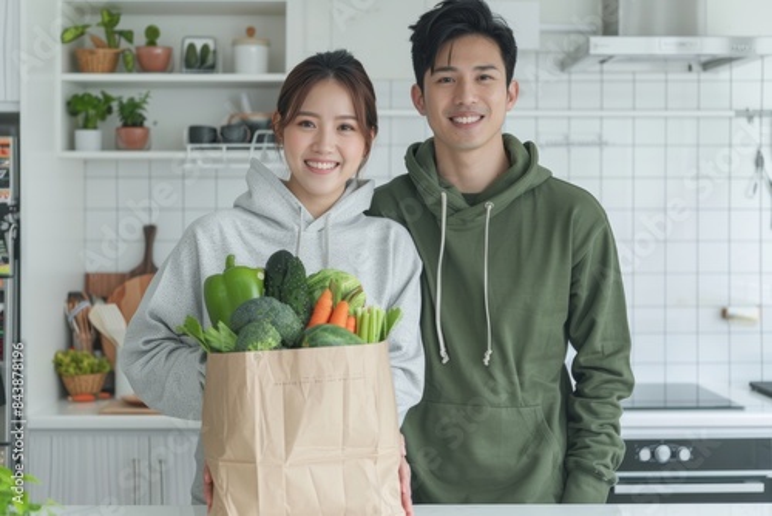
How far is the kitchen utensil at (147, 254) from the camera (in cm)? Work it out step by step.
Edges: (155, 224), (140, 275)
Actual size: about 16.7 cm
Size in the image = sqrt((155 - 140)^2 + (275 - 224)^2) = 53 px
Focal length: about 1100 px
Depth = focal length * actual size / size in the image = 1100 * 16.7 / 53 = 346.6 cm
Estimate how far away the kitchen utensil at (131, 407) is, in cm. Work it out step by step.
Edges: (98, 412), (158, 412)
Actual size: about 16.6 cm
Size in the image = 158 - 98 = 60 px
Depth = focal length * actual size / size in the image = 1100 * 16.6 / 60 = 304.3 cm
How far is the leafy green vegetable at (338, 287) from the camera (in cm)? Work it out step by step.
Edges: (307, 282), (365, 295)
Actual size: about 7.2 cm
Size in the image = sqrt((365 - 307)^2 + (295 - 282)^2) = 59 px
Depth = focal length * actual size / size in the image = 1100 * 7.2 / 59 = 134.2 cm
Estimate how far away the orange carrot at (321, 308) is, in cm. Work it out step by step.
Edges: (327, 288), (313, 327)
Actual size: about 4.8 cm
Size in the image = sqrt((327 - 313)^2 + (327 - 288)^2) = 41 px
Depth = focal length * actual size / size in the image = 1100 * 4.8 / 41 = 128.8 cm
